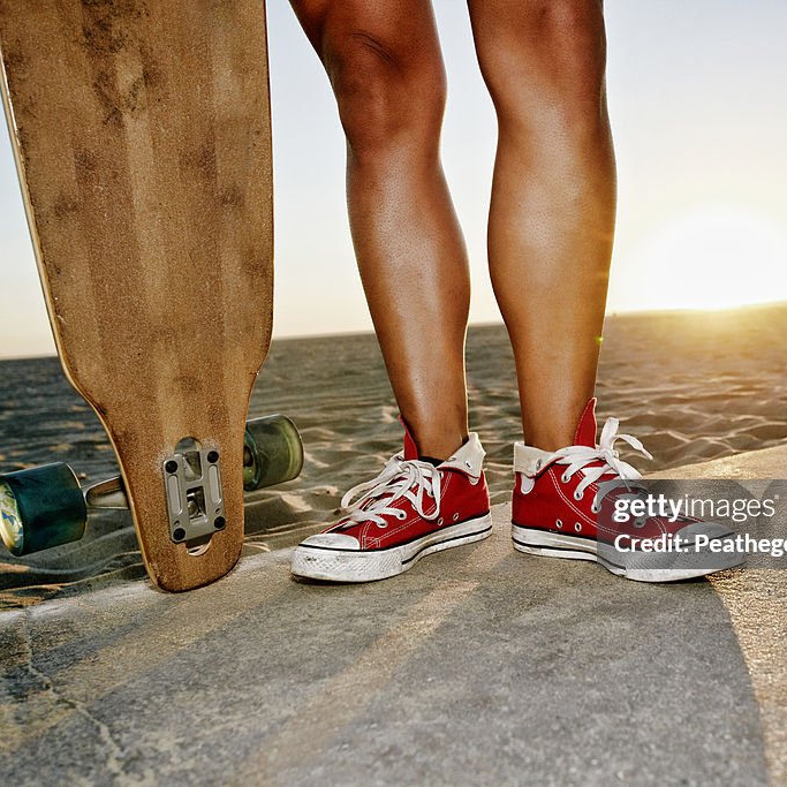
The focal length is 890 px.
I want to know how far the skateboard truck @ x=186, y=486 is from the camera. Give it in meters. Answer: 0.713 m
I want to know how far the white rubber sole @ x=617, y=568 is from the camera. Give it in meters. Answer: 0.667 m
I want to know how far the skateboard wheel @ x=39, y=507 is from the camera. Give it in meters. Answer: 0.696 m
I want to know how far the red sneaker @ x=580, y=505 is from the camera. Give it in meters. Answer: 0.714 m
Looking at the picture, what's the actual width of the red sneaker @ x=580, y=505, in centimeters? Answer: 11.0 cm
